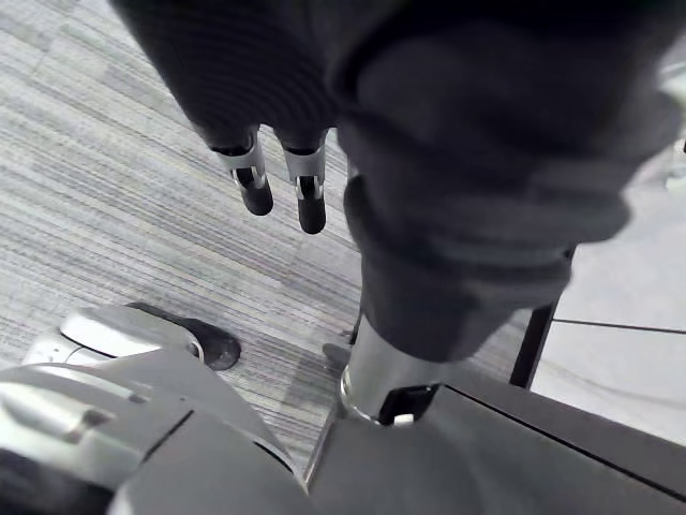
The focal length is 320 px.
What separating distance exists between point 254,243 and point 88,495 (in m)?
0.516

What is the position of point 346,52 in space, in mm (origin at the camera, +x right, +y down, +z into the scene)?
(-1, -36, 54)

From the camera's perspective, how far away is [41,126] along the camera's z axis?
498 mm

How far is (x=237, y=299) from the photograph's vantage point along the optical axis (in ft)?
1.864

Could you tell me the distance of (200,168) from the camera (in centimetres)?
55.4

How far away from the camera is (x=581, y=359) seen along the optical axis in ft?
2.077

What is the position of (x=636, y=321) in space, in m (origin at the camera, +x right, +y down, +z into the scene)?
(0.502, 0.093, 0.581)

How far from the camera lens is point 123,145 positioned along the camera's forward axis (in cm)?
52.6

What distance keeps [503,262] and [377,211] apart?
0.029 metres

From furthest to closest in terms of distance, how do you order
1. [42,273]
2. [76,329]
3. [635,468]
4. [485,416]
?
[42,273] > [76,329] > [485,416] > [635,468]

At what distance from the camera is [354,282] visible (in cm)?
62.4

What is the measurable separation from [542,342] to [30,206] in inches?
38.18

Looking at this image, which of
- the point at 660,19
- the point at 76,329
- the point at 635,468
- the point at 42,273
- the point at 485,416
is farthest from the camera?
the point at 42,273

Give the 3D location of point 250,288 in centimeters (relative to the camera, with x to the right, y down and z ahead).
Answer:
(-18.0, 3.4, 57.4)

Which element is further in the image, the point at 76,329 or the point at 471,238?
the point at 76,329

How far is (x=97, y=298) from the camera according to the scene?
0.515 meters

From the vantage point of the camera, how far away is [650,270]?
595mm

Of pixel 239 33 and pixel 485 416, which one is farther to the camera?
pixel 485 416

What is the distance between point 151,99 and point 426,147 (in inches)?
25.26

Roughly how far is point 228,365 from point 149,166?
0.353 m

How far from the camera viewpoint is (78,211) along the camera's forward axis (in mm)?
510

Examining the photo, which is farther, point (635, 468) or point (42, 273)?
point (42, 273)

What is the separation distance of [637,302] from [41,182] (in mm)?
1015
